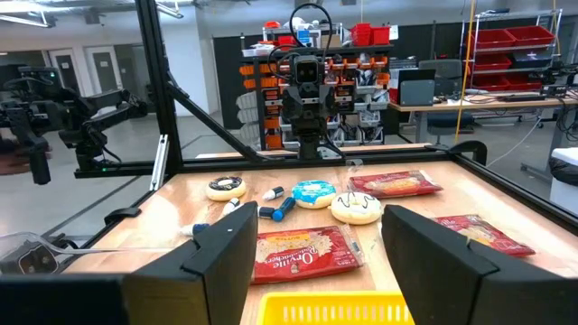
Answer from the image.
Q: Which horizontal and vertical shift centers the end effector on the red food packet @ column 468, row 224? Reply in plain English.
A: 24.9 cm right and 17.6 cm down to line up with the red food packet @ column 468, row 224.
Q: Would you say the doughnut @ column 313, row 192 is less than 70 cm from the gripper's fingertips?
A: yes
Q: The toy donut @ column 356, row 208, left of the hand or right of it? Reply in plain English.
A: My answer: right.
Q: How far forward until the jaws are level with the toy donut @ column 356, row 208? Reply in plain English.
A: 33.2 cm.
Q: if the hand moves 20 cm straight ahead, does it still fall short of the red food packet @ column 468, row 224
A: yes
